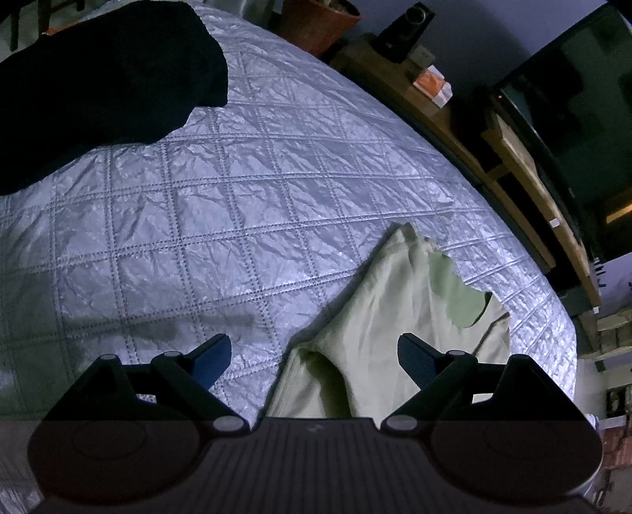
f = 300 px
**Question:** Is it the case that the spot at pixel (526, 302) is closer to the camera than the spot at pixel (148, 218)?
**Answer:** No.

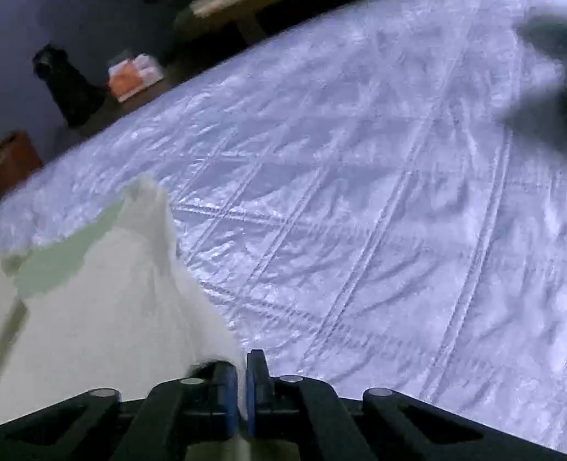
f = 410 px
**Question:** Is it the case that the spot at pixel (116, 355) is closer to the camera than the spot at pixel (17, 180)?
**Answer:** Yes.

